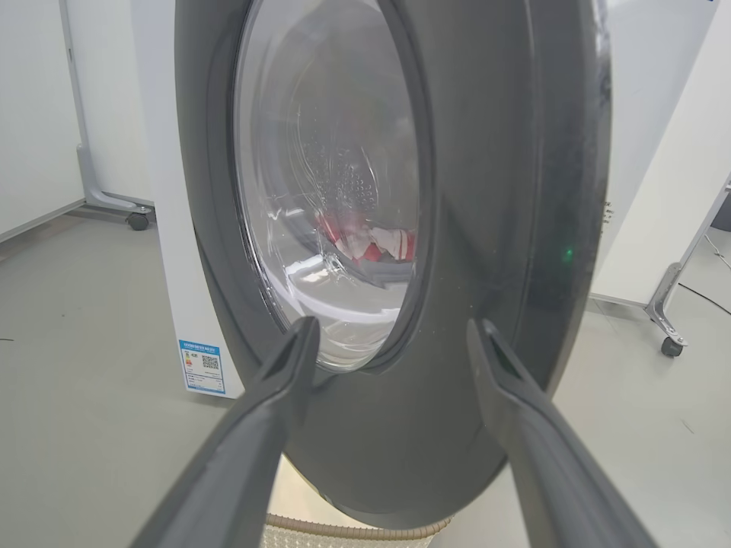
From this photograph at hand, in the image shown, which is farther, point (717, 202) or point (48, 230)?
point (48, 230)

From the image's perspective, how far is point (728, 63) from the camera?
31.19 inches

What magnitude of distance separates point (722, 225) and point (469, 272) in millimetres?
3694

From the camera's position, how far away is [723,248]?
2.199 m

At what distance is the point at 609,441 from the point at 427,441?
2.542 ft

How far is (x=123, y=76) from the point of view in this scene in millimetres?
1053

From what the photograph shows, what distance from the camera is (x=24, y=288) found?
913mm

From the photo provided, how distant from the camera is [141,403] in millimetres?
663

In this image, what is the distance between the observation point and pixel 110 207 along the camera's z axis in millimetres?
1253

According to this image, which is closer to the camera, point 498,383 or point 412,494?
point 498,383

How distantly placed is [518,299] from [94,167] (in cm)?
142.8

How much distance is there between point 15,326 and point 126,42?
743mm

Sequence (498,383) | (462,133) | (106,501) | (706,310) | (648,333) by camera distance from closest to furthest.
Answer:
(498,383) < (462,133) < (106,501) < (648,333) < (706,310)

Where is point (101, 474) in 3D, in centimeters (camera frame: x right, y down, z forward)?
(-38.1, 29.1, 54.3)

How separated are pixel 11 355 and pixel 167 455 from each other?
0.405m

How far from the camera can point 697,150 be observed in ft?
2.935

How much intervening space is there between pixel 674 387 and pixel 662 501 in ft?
1.423

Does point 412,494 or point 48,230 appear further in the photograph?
point 48,230

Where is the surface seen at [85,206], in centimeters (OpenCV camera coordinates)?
(-87.2, -21.0, 123.1)

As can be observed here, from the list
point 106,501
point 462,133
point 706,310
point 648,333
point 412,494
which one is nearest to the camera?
point 462,133

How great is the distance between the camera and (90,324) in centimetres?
83.0

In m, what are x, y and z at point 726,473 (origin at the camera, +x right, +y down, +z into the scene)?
(0.747, 0.412, 0.656)

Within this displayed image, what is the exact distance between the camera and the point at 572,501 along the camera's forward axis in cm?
5.2
